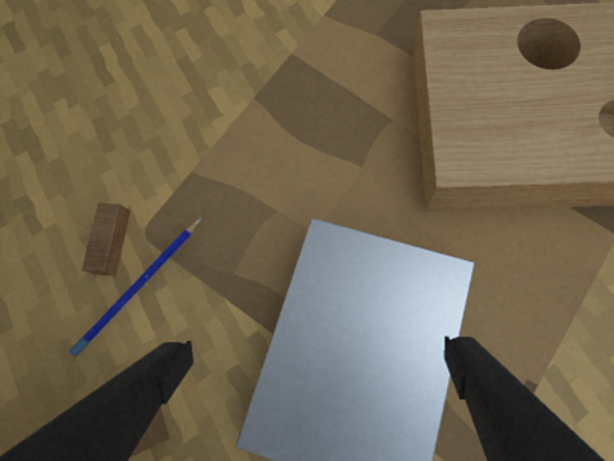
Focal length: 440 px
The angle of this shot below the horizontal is 72 degrees.
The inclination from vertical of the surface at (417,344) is 90 degrees.
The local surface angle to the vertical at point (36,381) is 90 degrees.
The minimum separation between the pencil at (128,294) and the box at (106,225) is 16 mm.
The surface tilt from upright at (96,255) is 90 degrees.
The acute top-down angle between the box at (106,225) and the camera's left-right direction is 85 degrees.
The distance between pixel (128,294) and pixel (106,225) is 55 mm.
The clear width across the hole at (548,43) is 46 mm.
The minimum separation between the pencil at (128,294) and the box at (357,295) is 89 mm.
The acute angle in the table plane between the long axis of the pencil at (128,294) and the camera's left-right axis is 49 degrees.
